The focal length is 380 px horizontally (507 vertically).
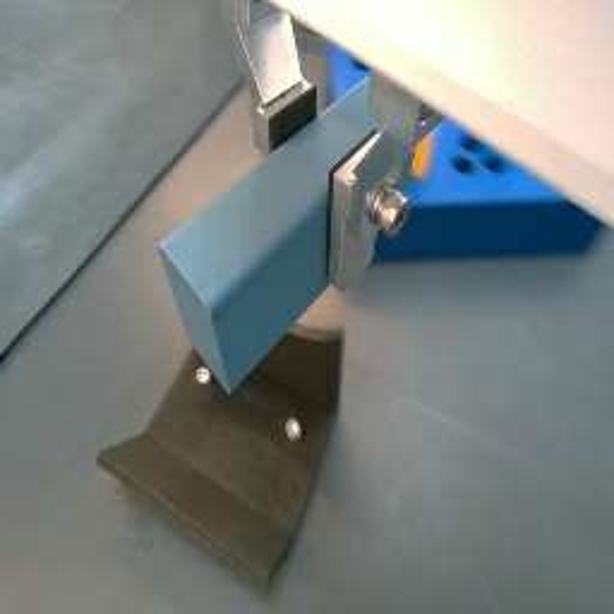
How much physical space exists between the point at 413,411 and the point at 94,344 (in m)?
0.260

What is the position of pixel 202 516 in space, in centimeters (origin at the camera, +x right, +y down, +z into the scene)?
(-5.5, 9.0, 21.2)

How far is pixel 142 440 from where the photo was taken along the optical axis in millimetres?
255

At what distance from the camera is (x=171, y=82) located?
0.437 m

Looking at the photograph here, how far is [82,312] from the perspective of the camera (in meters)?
0.328

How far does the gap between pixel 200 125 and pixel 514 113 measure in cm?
44.7

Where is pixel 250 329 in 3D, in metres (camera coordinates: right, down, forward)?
(-0.015, 0.005, 0.114)

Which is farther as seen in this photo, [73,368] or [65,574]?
[73,368]

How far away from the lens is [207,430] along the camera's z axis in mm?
263

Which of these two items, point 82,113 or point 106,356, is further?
point 82,113

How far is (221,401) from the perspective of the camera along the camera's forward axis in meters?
0.273

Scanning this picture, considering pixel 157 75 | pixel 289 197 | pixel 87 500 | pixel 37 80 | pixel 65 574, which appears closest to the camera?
pixel 289 197

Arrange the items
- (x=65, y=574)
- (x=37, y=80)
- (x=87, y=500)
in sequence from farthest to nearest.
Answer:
(x=37, y=80), (x=87, y=500), (x=65, y=574)

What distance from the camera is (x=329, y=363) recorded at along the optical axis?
23.5 cm

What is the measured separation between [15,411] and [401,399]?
0.293 meters

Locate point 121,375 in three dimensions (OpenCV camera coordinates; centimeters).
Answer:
(-14.2, 4.1, 29.6)

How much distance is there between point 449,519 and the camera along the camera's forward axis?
23.6 centimetres

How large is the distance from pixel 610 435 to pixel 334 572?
8.02 inches

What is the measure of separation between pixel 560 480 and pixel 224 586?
0.221m

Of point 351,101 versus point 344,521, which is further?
point 344,521

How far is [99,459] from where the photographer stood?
0.226m

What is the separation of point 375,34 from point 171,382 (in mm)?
262

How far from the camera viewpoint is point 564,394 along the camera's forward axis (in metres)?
0.273
